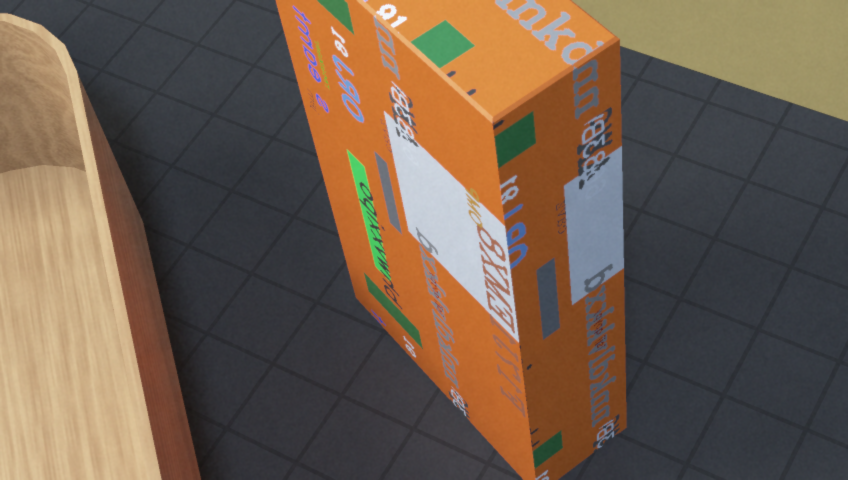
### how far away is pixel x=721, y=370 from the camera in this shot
18.7 inches.

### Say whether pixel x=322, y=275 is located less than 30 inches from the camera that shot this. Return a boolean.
True

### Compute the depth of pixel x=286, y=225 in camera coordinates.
20.8 inches.

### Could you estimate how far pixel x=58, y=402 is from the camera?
19.4 inches.

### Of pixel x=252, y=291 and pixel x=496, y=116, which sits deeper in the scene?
Pixel x=252, y=291.

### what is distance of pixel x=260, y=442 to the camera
18.8 inches.

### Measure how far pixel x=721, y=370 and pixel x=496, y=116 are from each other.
7.3 inches.

